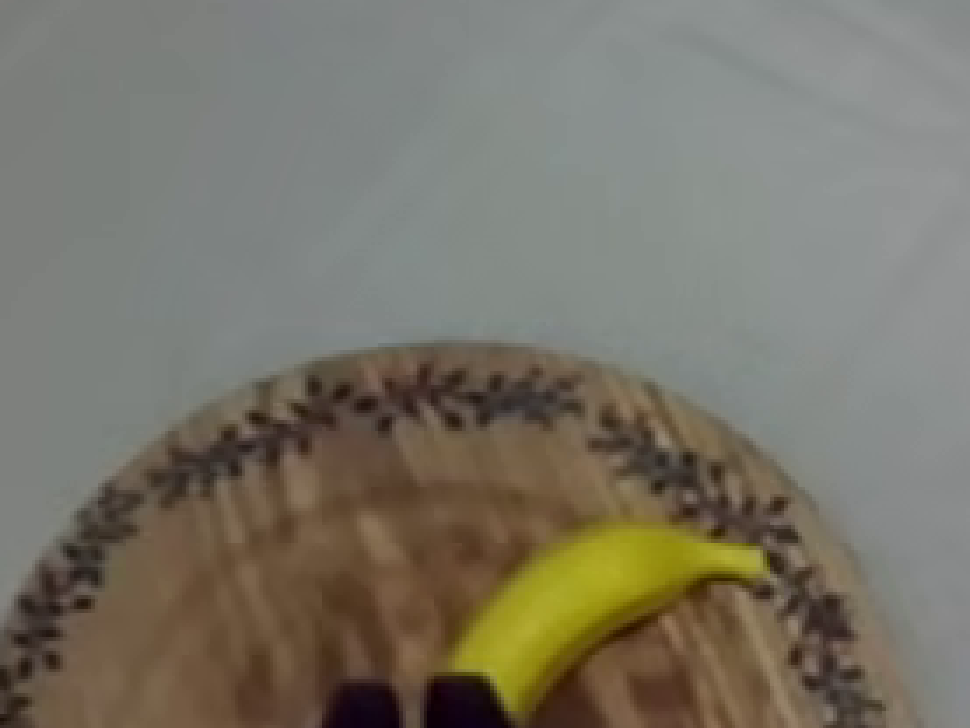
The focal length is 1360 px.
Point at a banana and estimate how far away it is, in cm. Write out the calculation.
Location: (618, 568)
Edges: (561, 539), (616, 632)
Apparent size = sqrt((616 - 561)^2 + (632 - 539)^2) = 108 px
Real size: about 3.8 cm
Distance from the camera = focal length * real size / apparent size = 1360 * 3.8 / 108 = 47.9 cm
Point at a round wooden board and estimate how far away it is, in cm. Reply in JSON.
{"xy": [274, 568], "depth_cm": 49.0}
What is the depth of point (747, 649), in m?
0.44
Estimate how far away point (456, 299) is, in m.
0.53
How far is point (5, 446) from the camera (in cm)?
53.8
